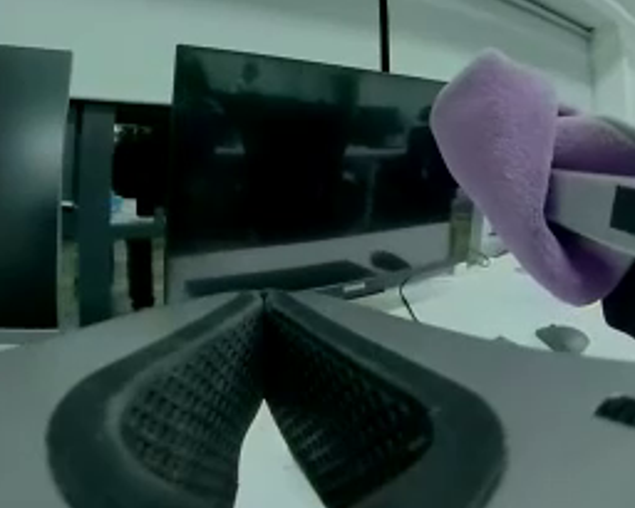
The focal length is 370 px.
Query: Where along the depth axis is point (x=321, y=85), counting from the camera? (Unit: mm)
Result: 537 mm
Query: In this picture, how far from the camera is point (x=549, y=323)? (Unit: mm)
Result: 787 mm
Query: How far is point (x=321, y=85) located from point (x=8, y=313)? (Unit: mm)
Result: 517 mm
